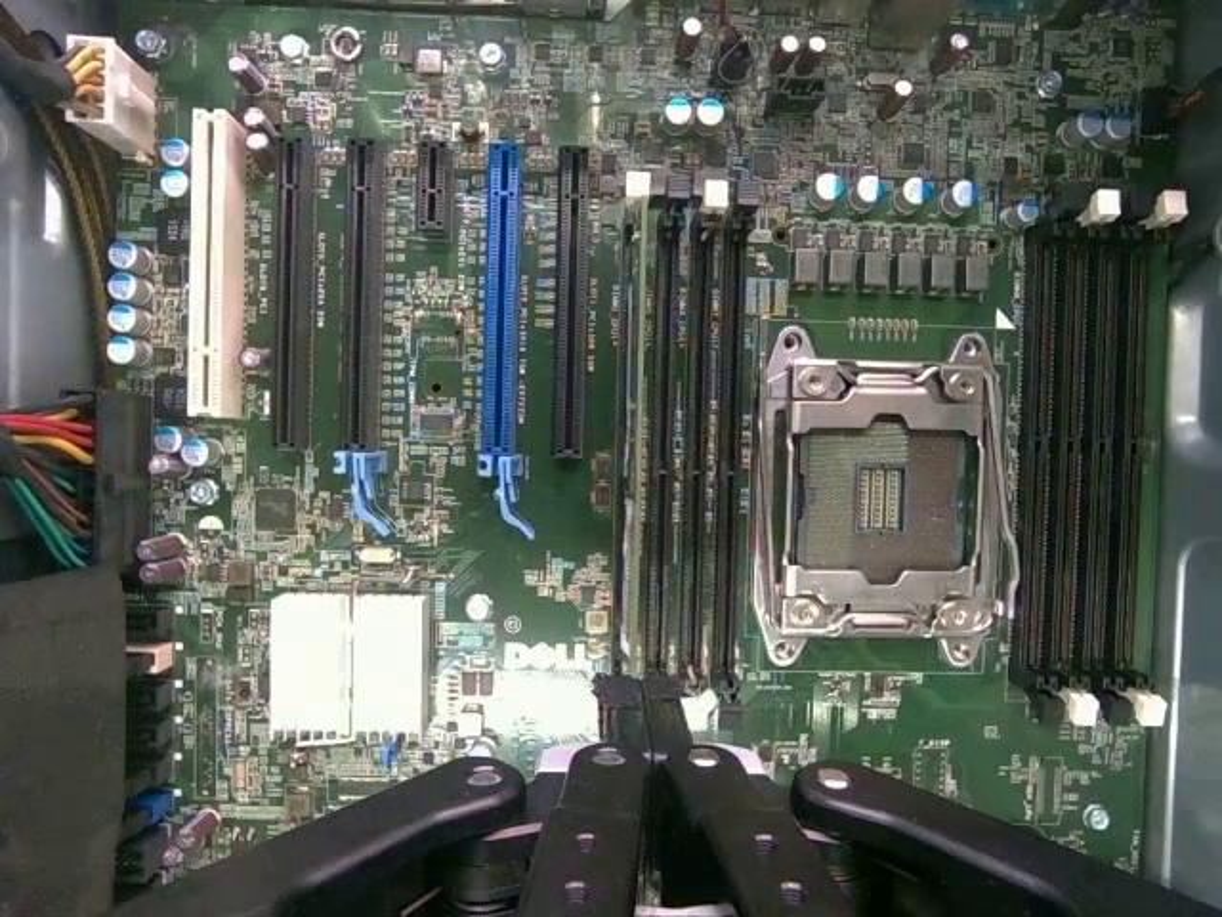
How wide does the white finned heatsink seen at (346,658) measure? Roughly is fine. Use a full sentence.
Side to side, the width of the white finned heatsink seen at (346,658) is about 5 centimetres.

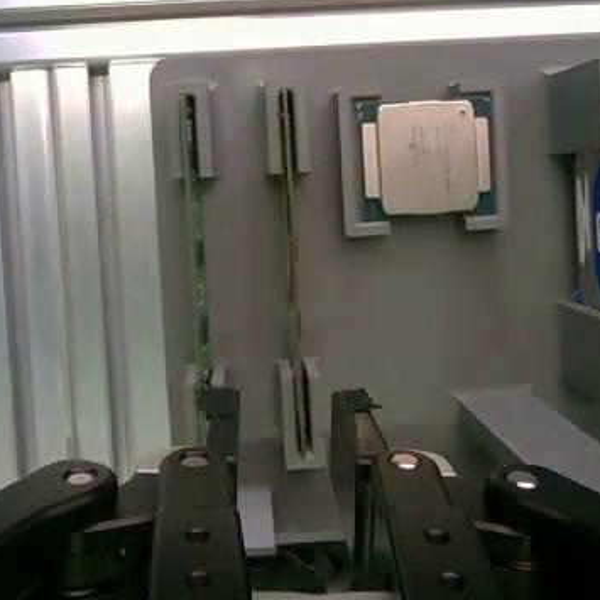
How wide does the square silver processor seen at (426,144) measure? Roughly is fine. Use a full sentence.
Side to side, the width of the square silver processor seen at (426,144) is about 4 centimetres.

